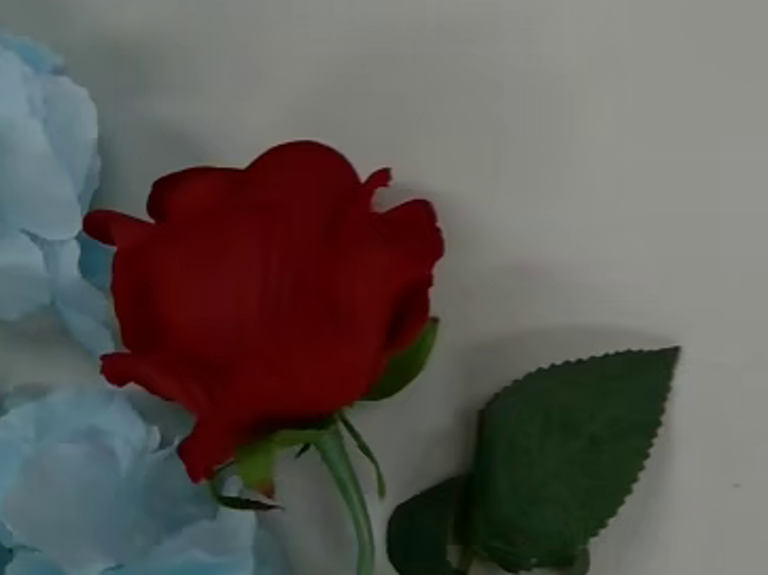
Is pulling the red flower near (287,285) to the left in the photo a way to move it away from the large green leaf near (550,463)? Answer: yes
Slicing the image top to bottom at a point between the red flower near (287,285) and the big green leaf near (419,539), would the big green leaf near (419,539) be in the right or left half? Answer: right
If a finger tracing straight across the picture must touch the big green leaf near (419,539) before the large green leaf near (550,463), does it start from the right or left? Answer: left
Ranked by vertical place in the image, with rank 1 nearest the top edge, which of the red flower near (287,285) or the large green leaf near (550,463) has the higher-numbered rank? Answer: the large green leaf
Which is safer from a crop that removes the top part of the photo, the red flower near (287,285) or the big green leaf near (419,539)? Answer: the big green leaf
